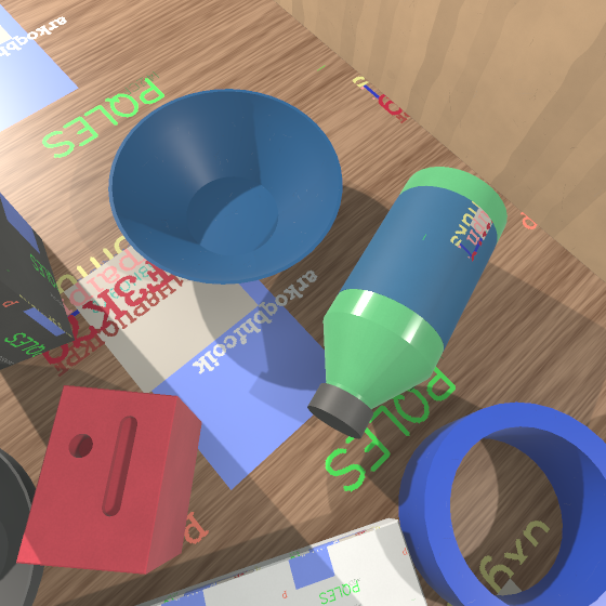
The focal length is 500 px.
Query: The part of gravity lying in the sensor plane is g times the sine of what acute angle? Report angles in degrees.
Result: ~22°
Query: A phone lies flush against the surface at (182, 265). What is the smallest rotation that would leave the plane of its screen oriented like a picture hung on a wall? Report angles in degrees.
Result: ~39°
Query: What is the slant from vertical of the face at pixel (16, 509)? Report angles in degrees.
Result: ~52°
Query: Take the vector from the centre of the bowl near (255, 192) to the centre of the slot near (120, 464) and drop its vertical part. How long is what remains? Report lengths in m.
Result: ~0.158 m
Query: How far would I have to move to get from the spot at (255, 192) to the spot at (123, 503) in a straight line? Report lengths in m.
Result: ~0.204 m
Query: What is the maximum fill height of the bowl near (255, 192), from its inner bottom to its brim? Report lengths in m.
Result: ~0.039 m
